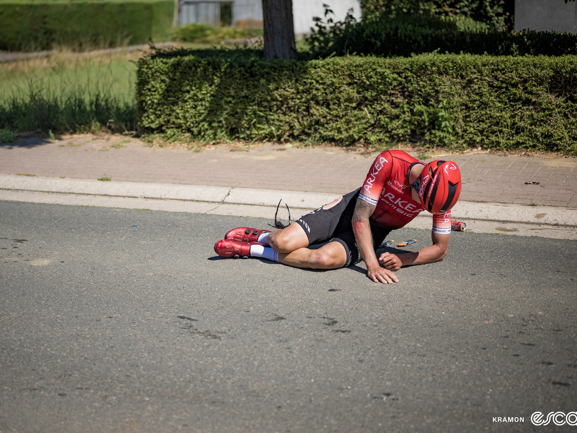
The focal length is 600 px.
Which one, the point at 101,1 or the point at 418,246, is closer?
the point at 418,246

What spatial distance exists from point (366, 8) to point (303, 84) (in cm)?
1119

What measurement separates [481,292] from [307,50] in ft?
26.7

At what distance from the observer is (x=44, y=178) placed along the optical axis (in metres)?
7.73

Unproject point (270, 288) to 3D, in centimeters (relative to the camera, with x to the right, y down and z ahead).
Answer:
(-14, 54, 454)

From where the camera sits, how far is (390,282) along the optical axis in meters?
4.44

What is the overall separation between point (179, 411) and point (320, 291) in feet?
5.48

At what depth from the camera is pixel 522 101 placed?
814cm

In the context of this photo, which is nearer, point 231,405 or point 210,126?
point 231,405

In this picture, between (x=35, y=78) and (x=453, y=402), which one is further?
(x=35, y=78)

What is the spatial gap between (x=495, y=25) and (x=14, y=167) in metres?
13.0

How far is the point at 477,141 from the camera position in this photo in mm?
8380

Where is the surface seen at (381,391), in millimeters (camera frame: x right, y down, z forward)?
(488, 919, 3166)

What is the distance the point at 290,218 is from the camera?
5.66 metres

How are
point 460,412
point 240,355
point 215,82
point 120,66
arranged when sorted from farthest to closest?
point 120,66 → point 215,82 → point 240,355 → point 460,412

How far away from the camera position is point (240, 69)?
30.5 feet

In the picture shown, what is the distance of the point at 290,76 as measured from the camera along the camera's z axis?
9078mm

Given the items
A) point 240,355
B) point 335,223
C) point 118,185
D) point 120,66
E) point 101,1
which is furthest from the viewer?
point 101,1

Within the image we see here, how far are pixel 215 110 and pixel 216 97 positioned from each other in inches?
7.9

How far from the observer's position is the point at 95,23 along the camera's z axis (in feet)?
95.1

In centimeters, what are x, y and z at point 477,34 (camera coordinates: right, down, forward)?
(352, -340, 1122)

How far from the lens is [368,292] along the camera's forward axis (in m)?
4.41

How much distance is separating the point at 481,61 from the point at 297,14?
20506 mm
